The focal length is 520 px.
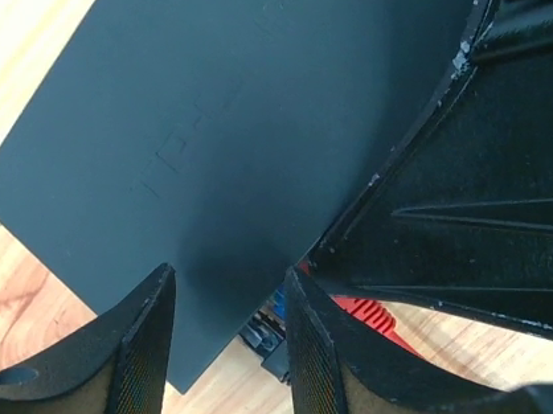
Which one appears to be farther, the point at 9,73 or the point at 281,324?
the point at 9,73

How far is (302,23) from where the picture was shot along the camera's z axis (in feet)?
0.472

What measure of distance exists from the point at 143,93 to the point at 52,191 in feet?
0.143

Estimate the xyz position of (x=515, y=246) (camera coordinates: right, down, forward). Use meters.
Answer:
(0.051, 0.009, 0.115)

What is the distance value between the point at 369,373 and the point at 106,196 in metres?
0.109

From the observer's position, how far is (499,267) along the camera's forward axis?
0.393 feet

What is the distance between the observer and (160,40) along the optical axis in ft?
0.493

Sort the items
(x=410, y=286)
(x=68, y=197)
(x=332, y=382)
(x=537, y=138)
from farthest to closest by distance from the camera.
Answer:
(x=68, y=197)
(x=410, y=286)
(x=537, y=138)
(x=332, y=382)

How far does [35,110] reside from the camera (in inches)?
6.25

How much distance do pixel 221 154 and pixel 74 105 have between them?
0.050 metres

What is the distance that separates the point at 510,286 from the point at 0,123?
180 mm

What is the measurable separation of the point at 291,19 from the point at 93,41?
6.1cm

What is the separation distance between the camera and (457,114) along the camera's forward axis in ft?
0.376

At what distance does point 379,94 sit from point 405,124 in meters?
0.011

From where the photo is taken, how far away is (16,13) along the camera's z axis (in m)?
0.185

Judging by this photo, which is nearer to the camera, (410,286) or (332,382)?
(332,382)

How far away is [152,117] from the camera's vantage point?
6.00 inches

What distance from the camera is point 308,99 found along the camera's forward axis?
14.5 centimetres

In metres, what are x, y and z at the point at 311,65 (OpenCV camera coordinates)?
(0.009, -0.039, 0.144)

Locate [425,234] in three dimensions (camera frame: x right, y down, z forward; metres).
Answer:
(0.036, 0.007, 0.129)

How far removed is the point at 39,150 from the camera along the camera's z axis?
15.9 centimetres

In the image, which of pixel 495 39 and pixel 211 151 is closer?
pixel 495 39

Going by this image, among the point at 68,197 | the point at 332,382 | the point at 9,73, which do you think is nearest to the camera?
the point at 332,382
